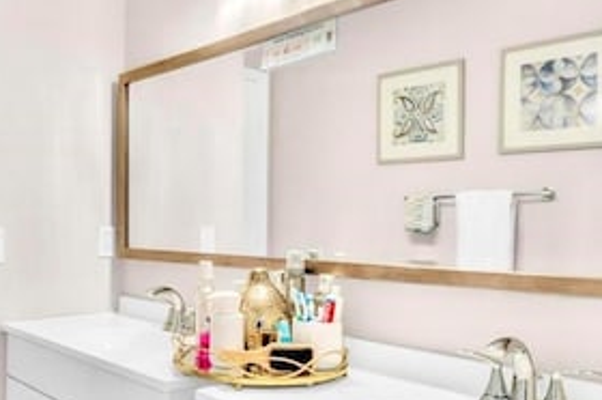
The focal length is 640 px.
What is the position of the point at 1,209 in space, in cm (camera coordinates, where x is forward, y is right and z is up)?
(196, -98, -3)

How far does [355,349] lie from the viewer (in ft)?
5.23

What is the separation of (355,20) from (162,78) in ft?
2.60

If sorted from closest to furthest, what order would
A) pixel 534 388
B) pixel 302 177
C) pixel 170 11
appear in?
pixel 534 388, pixel 302 177, pixel 170 11

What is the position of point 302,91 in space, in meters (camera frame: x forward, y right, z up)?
(1.76, -0.01, 0.29)

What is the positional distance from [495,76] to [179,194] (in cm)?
107

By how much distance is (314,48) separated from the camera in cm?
173

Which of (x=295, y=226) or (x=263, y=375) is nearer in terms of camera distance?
(x=263, y=375)

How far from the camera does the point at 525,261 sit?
1361 mm

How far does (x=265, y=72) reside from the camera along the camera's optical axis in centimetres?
185

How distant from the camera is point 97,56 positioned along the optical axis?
228 centimetres

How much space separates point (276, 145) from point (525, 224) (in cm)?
71

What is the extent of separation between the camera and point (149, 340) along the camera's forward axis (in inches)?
71.7

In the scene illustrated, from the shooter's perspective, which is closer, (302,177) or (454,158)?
(454,158)

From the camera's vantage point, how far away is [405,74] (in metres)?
1.56

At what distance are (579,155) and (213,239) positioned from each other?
106 centimetres

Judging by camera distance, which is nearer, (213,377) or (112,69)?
(213,377)

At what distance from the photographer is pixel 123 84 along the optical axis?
7.51ft

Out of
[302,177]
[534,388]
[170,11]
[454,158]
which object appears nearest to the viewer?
[534,388]

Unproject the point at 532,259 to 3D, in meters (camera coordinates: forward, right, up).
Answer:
(1.35, 0.44, -0.12)

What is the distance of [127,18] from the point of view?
93.1 inches

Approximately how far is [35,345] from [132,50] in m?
1.13

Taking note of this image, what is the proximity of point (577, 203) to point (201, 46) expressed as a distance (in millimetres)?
1229
